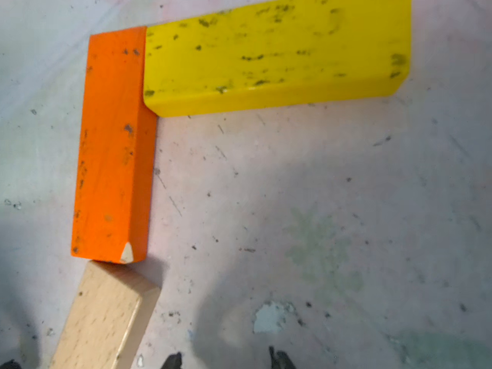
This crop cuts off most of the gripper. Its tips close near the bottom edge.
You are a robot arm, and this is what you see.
1. Is my end effector aligned on the yellow block seen at (275, 48) inside 4.4 centimetres? Write 1 for yes and 0 for no.
0
2. Compared with the jaws, is the orange block seen at (112, 146) on the left or the right?
Relative to my fingers, the orange block seen at (112, 146) is on my left.
3. How far apart sideways are the gripper tips and the tan block seen at (97, 348), and in what direction (centimetres)?
The left-right offset of the tan block seen at (97, 348) with respect to the end effector is 5.1 centimetres to the left.
4. How far does the TCP still need to travel forward to reach the level of the orange block seen at (112, 146) (centimetres)?
The axial distance from the jaws to the orange block seen at (112, 146) is 4.3 centimetres.
5. tcp to the tan block seen at (97, 348) along the approach axis, how far
In centimetres, please.
Projected onto the approach axis, the distance from the fingertips to the tan block seen at (97, 348) comes to 0.9 centimetres.
6. Tell me the distance between the camera and the yellow block seen at (275, 48). In centimetres, please.
The camera is separated from the yellow block seen at (275, 48) by 8.7 centimetres.
